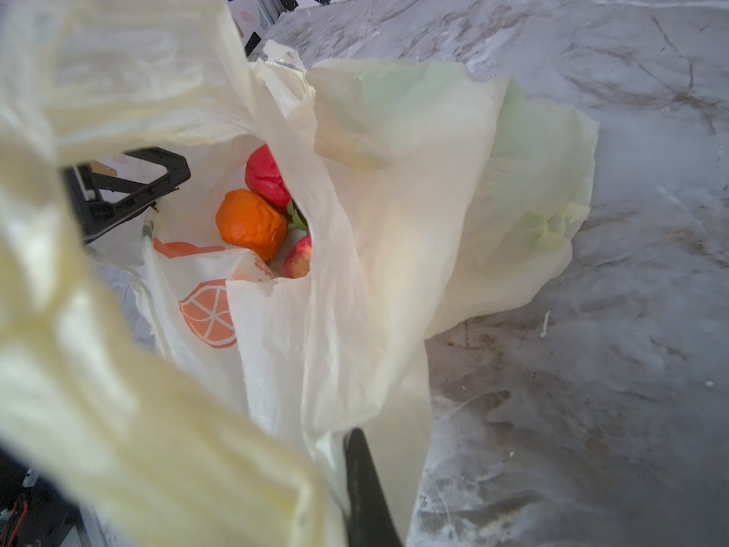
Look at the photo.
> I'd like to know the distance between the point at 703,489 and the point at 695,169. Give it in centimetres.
18.0 centimetres
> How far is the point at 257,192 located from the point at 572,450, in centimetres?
28.2 centimetres
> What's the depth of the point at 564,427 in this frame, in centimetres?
17.9 centimetres
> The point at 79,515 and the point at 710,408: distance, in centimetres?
46.9 centimetres
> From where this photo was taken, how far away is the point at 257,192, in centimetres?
27.3 centimetres
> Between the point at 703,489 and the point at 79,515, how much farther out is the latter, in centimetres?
11.3 centimetres
